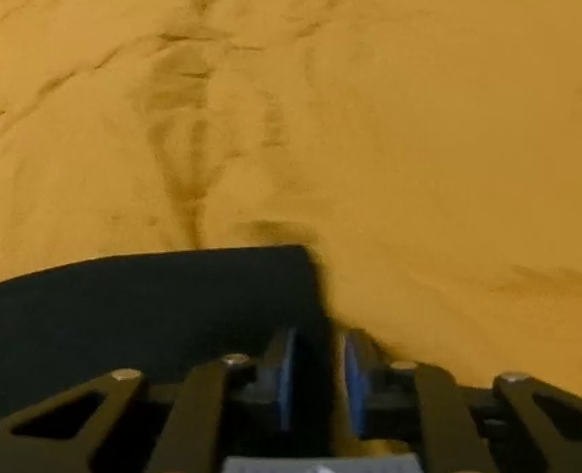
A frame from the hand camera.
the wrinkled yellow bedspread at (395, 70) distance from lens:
10.0 inches
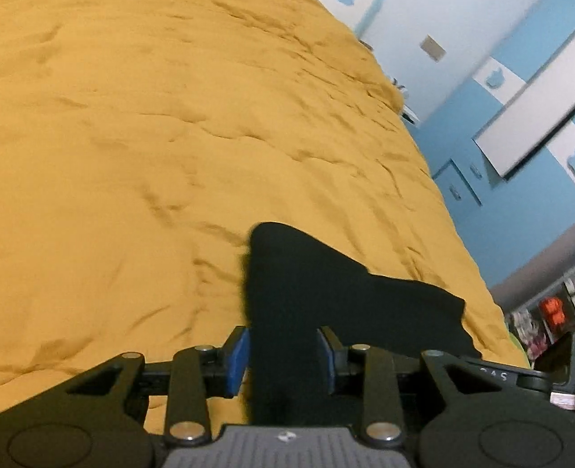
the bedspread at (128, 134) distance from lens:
12.6 inches
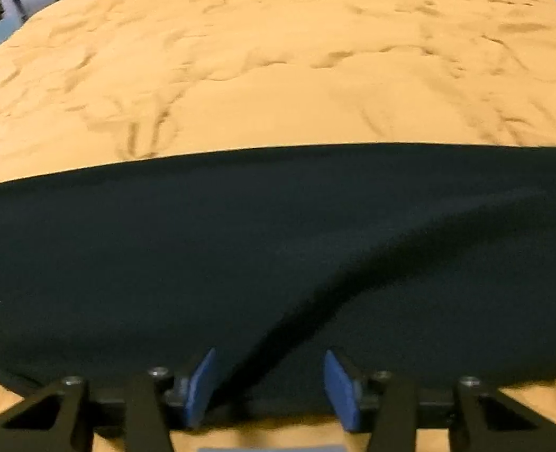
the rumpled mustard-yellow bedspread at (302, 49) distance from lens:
18.2 inches
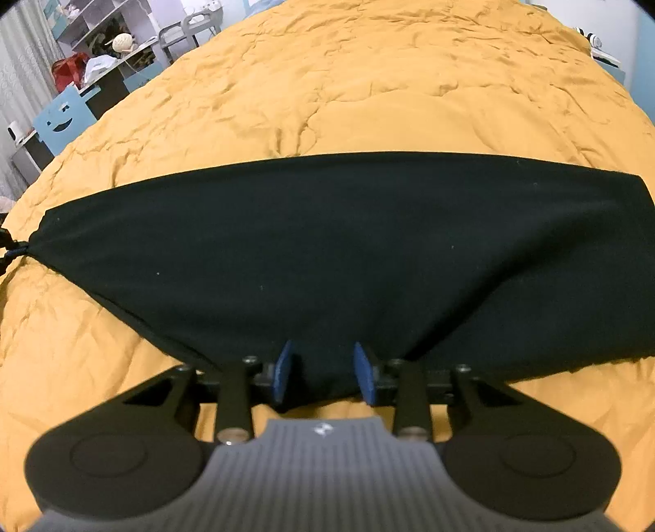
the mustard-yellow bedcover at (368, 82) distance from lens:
16.1 inches
